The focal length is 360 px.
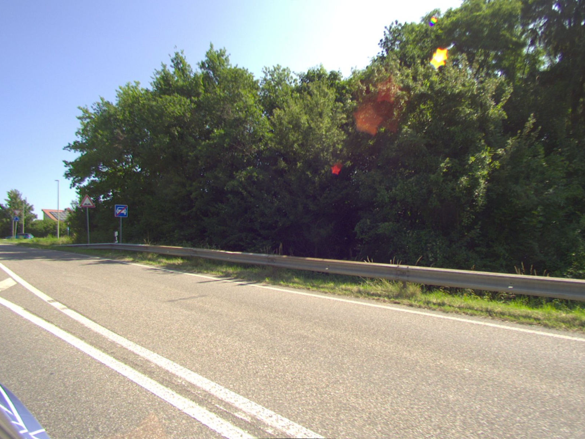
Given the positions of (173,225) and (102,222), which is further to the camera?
(102,222)

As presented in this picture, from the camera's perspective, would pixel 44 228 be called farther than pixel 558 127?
Yes

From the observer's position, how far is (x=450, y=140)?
42.4 ft

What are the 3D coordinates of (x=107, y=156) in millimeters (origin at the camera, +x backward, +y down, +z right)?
(-27893, -4665, -14086)

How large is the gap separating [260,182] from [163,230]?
28.5 feet

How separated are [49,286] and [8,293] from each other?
91cm

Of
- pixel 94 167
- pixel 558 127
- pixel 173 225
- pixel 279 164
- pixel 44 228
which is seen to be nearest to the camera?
pixel 558 127

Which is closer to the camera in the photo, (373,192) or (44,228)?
(373,192)

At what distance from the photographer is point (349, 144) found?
17.1 meters

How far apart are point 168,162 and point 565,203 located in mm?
20099

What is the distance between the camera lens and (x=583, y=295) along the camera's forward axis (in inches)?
218

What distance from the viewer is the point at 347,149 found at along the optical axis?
13.9 m

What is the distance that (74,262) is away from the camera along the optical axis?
14902mm

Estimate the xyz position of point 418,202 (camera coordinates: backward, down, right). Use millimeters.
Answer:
(-12061, -565, 4202)

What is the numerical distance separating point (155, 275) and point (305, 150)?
327 inches

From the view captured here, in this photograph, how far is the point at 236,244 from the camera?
18.9m

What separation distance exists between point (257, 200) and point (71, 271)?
8.15 m

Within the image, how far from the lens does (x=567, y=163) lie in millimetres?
14296

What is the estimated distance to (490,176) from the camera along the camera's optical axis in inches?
476

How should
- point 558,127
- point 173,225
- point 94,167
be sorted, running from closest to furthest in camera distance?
1. point 558,127
2. point 173,225
3. point 94,167

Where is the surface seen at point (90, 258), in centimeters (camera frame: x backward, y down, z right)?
(-1694, 175, -930)

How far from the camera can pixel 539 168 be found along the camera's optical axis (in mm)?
13282

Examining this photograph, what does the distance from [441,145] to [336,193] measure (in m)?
4.25
